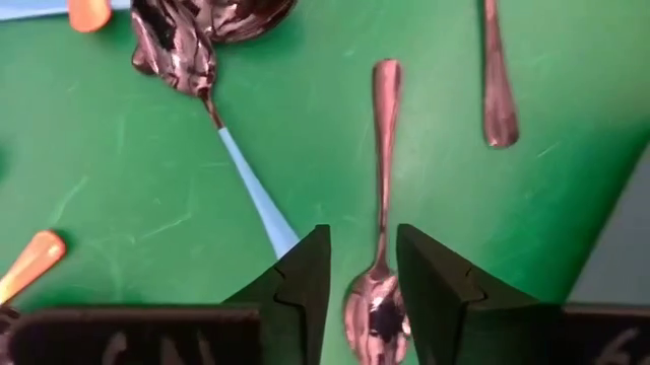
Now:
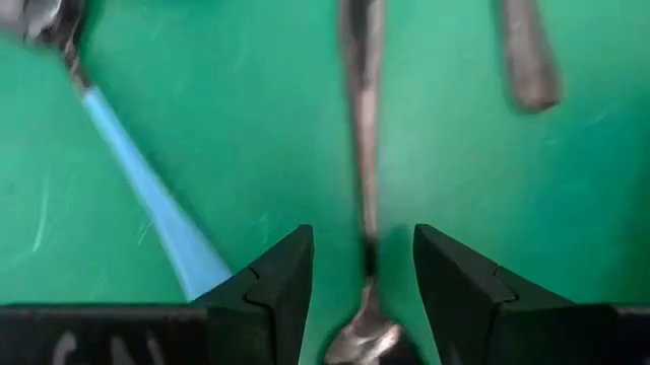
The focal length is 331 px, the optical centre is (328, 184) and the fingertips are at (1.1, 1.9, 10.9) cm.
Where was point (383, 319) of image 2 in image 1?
[388, 272]
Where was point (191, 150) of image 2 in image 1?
[277, 163]
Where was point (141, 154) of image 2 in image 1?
[247, 164]
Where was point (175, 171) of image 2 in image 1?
[267, 176]
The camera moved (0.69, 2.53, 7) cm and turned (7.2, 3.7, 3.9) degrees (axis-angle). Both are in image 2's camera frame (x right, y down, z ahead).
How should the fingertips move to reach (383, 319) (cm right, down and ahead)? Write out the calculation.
Same point in image 1: (388, 272)
Lens distortion: small
Without the rotation = (388, 272) rotated by (-7.2, -3.7, -3.9) degrees = (376, 313)
Parallax in x = 376 - 383 = -7 px, too small to triangulate
Estimated depth ~ 11.9 cm
Right of the camera = (x - centre x) * depth / focal length = (383 - 328) * 11.9 / 331 = 2.0 cm
Down from the camera = (y - centre y) * depth / focal length = (319 - 184) * 11.9 / 331 = 4.9 cm
Offset = (right, down, depth) - fingertips = (2.0, 4.9, 11.9) - (1.1, 1.9, 10.9) = (0.9, 3.0, 1.0) cm
Between the fingers? no
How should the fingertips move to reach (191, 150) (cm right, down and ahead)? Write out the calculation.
Same point in image 1: (277, 163)
Lens distortion: small
Without the rotation = (277, 163) rotated by (-7.2, -3.7, -3.9) degrees = (255, 209)
Parallax in x = 255 - 191 = 64 px
Pixels from centre = 255 - 328 = -73 px
Depth = (focal length * move right - pixels from centre * move ahead) / parallax = (331 * 0.69 - (-73) * 7) / 64 = (228.39 - (-511)) / 64 = 739.39 / 64 = 11.6 cm
Right of the camera = (x - centre x) * depth / focal length = (191 - 328) * 11.6 / 331 = -4.8 cm
Down from the camera = (y - centre y) * depth / focal length = (150 - 184) * 11.6 / 331 = -1.2 cm
Offset = (right, down, depth) - fingertips = (-4.8, -1.2, 11.6) - (1.1, 1.9, 10.9) = (-5.9, -3.1, 0.7) cm
Between the fingers? no
